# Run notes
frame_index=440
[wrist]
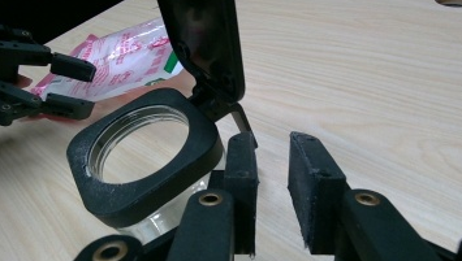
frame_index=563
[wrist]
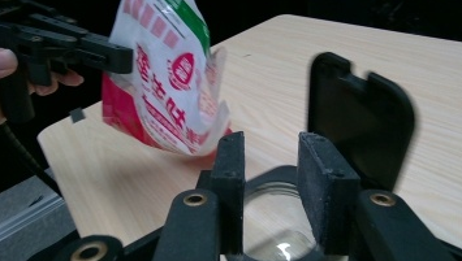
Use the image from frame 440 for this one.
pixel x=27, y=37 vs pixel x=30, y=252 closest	Pixel x=30, y=252.
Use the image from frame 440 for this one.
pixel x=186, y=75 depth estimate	34.2 cm.
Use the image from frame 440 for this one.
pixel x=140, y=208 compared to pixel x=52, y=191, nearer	Pixel x=140, y=208.
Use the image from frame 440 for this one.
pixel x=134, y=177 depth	24.9 cm.
